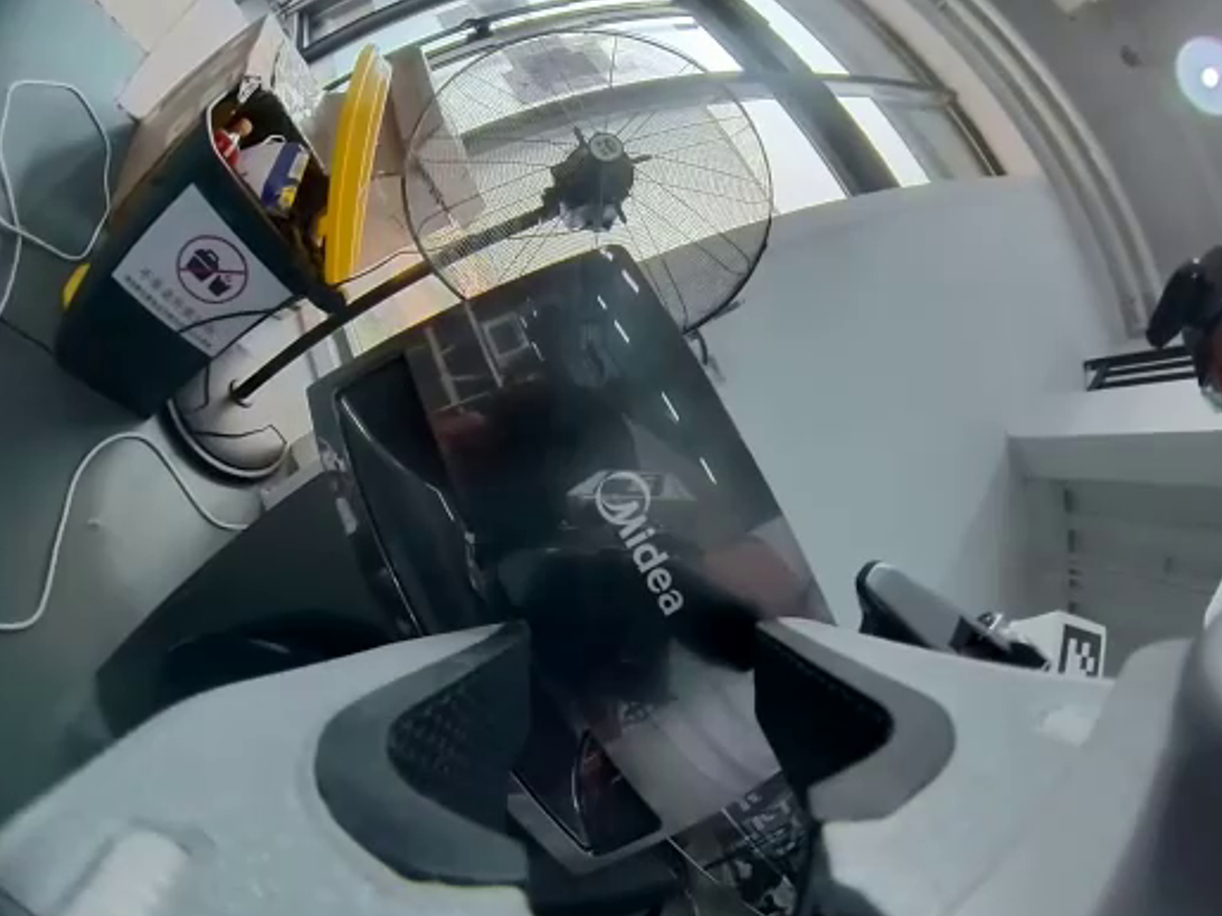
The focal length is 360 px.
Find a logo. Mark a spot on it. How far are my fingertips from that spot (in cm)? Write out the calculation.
Where the fingertips would meet: pixel (677, 610), depth ~ 11.0 cm
Logo: pixel (625, 497), depth ~ 10.0 cm
Forward = object depth - fingertip depth = 10.0 - 11.0 = -1.0 cm
Right of the fingertips ~ -1.6 cm
Down from the fingertips ~ -3.9 cm
Total distance = sqrt(forward**2 + right**2 + down**2) = sqrt((-1.0)**2 + (-1.6)**2 + (-3.9)**2) = 4.3 cm
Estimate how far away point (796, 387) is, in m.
1.041
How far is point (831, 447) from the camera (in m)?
1.059
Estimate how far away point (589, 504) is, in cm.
9.9
